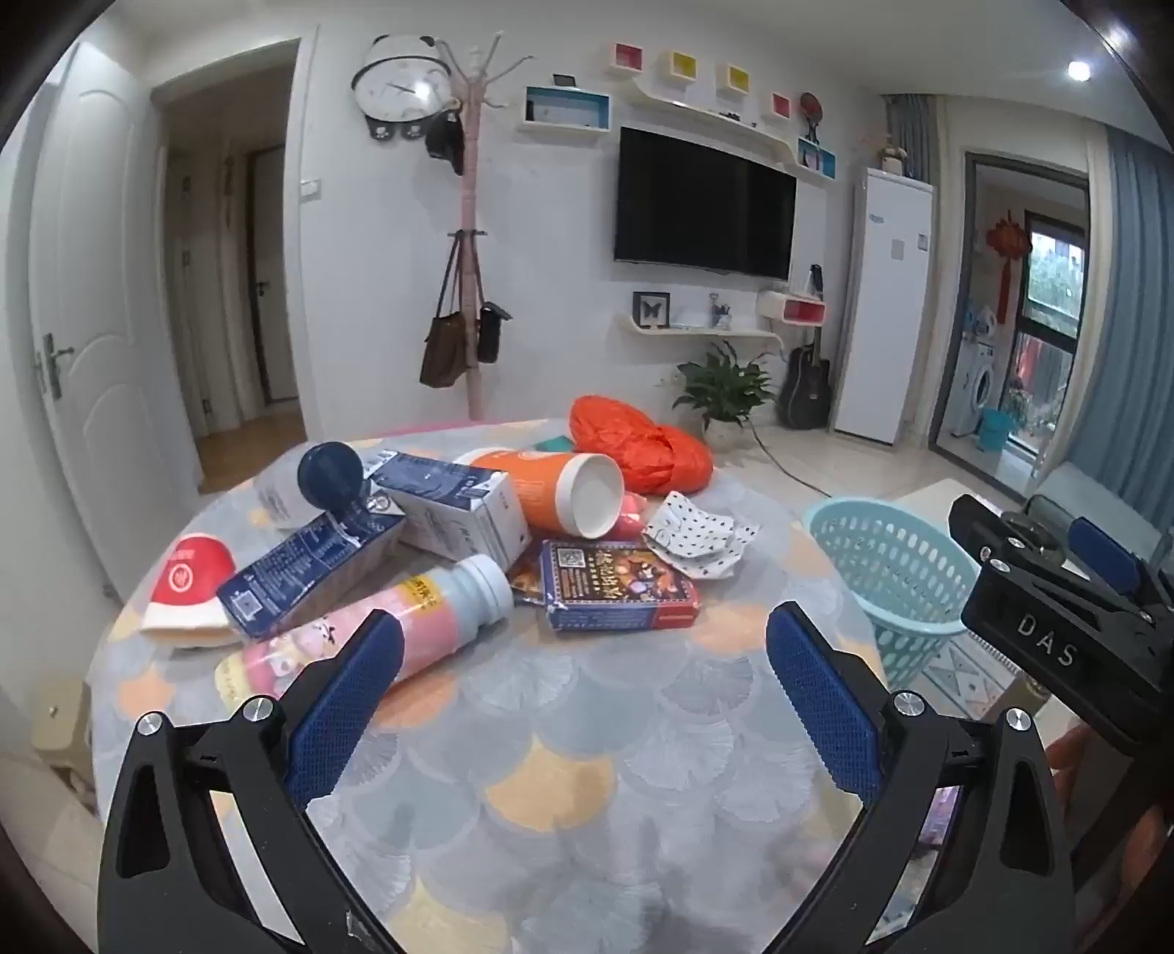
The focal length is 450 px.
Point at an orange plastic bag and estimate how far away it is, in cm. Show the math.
Location: (638, 441)
Opposite edges: (569, 417), (705, 486)
Apparent span = √((705 - 569)² + (486 - 417)²) = 153 px
Physical span ≈ 13.3 cm
Depth = focal length · physical span / apparent span = 450 · 13.3 / 153 = 39.1 cm
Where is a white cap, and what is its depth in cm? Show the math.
Location: (493, 588)
Opposite edges: (473, 555), (503, 618)
Apparent span = √((503 - 473)² + (618 - 555)²) = 70 px
Physical span ≈ 3.7 cm
Depth = focal length · physical span / apparent span = 450 · 3.7 / 70 = 23.8 cm
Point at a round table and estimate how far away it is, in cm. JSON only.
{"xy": [557, 740], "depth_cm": 18.6}
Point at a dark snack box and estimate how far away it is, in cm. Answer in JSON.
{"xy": [616, 586], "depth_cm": 25.0}
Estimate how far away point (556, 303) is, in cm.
175.2
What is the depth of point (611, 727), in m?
0.193
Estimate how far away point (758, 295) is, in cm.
212.2
